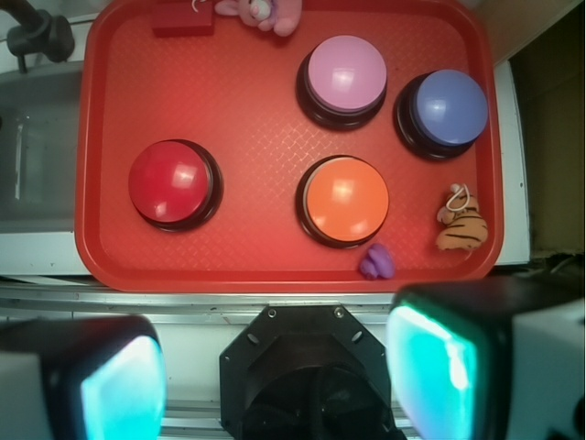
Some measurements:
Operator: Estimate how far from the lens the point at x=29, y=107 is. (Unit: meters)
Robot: 0.308 m
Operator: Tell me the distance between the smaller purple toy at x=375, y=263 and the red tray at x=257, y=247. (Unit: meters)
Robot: 0.113 m
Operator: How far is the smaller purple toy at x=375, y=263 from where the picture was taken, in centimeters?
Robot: 28.2 cm
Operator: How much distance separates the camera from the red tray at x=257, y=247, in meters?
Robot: 0.296 m
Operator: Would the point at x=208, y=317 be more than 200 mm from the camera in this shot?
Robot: yes
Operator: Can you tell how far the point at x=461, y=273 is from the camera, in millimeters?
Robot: 289 mm
